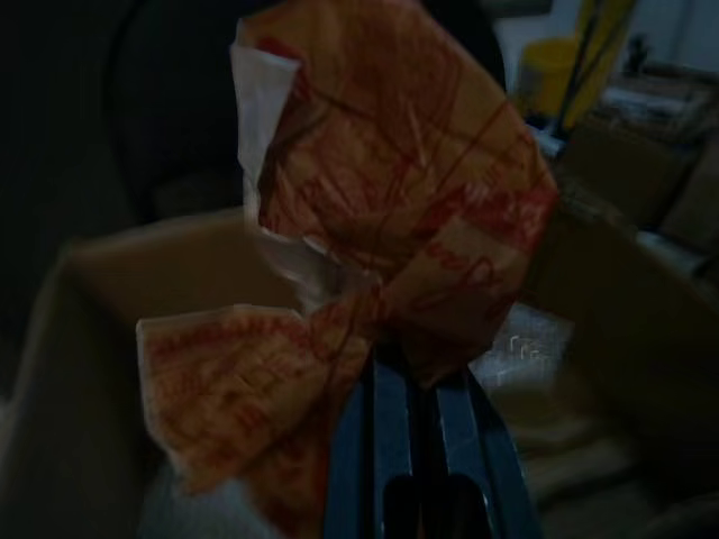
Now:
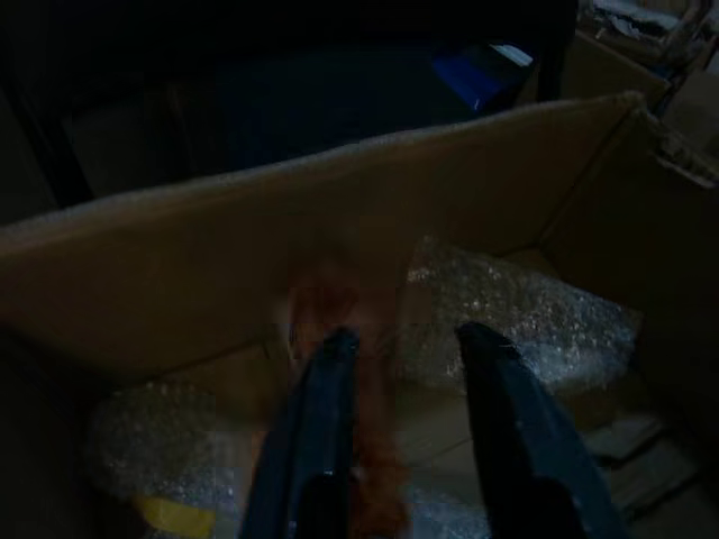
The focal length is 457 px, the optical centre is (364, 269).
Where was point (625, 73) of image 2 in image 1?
[643, 151]
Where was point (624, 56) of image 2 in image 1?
[640, 137]
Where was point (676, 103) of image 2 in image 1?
[700, 173]
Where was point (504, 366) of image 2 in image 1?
on the gripper
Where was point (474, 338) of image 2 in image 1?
on the gripper
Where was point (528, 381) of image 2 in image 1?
on the gripper
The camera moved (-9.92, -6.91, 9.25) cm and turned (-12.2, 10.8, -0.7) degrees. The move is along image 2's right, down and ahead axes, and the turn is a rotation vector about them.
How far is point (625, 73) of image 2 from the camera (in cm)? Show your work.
In image 1: (643, 151)
Lens distortion: small
With the camera's turn undone = (643, 151) rotated by (12.2, -10.8, 0.7) degrees = (554, 59)
Disparity in x = 554 − 625 = -71 px
Pixels from centre = 554 − 364 = 190 px
Depth = (focal length × move right − pixels from centre × move ahead) / disparity = (457 × (-9.92) − 190 × 9.25) / (-71) = (-4533.44 − 1757.5) / (-71) = -6290.94 / (-71) = 88.6 cm
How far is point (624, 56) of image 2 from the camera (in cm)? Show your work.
In image 1: (640, 137)
Lens distortion: small
With the camera's turn undone = (640, 137) rotated by (12.2, -10.8, 0.7) degrees = (553, 44)
Disparity in x = 553 − 624 = -71 px
Pixels from centre = 553 − 364 = 189 px
Depth = (focal length × move right − pixels from centre × move ahead) / disparity = (457 × (-9.92) − 189 × 9.25) / (-71) = (-4533.44 − 1748.25) / (-71) = -6281.69 / (-71) = 88.5 cm
